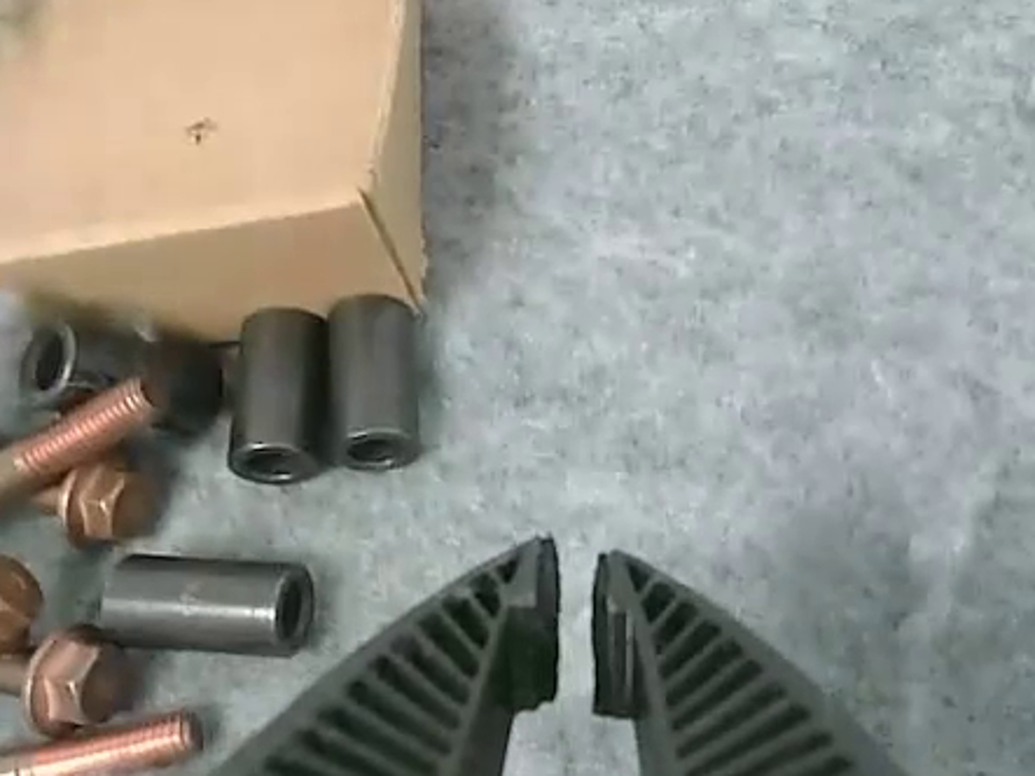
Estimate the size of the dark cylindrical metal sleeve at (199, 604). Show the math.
Physical span ≈ 3.9 cm
Endpoints: (102, 598), (312, 611)
Apparent span = √((312 - 102)² + (611 - 598)²) = 210 px
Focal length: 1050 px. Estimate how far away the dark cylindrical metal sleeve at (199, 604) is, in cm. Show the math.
Depth = focal length · physical span / apparent span = 1050 · 3.9 / 210 = 19.5 cm
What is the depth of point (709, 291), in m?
0.24
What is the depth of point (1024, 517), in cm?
20.9
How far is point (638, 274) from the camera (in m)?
0.25
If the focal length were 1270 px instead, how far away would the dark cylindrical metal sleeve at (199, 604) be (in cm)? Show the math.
Depth = focal length · physical span / apparent span = 1270 · 3.9 / 210 = 23.6 cm
